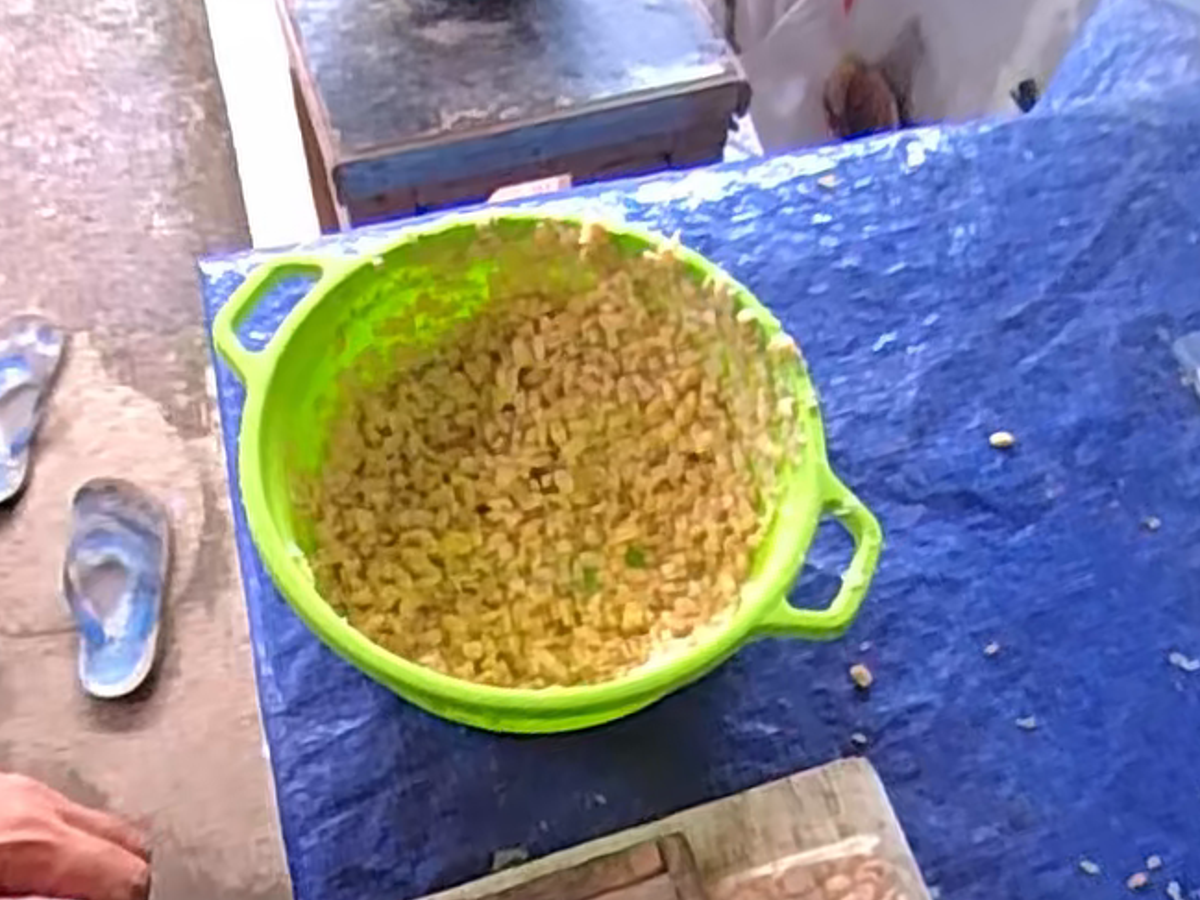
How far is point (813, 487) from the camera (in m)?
0.409
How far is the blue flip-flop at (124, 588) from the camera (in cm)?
135.3
